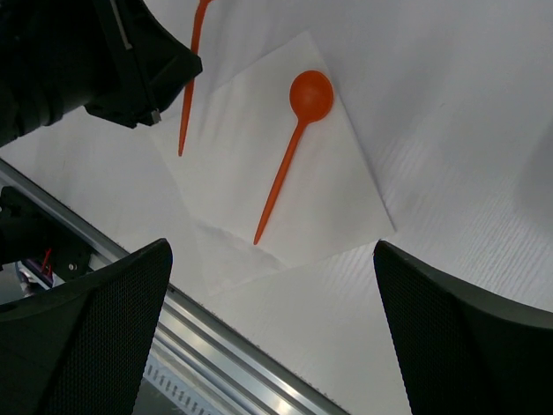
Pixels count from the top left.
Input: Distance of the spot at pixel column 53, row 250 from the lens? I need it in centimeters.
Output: about 48.5 centimeters
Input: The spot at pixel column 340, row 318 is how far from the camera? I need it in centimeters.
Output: about 33.3 centimeters
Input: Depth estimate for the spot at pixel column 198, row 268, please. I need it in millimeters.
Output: about 396 millimeters
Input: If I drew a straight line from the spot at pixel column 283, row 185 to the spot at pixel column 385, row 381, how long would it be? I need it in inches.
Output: about 8.2 inches
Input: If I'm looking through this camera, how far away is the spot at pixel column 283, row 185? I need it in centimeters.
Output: about 33.9 centimeters
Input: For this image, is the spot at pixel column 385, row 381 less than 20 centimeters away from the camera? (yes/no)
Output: no
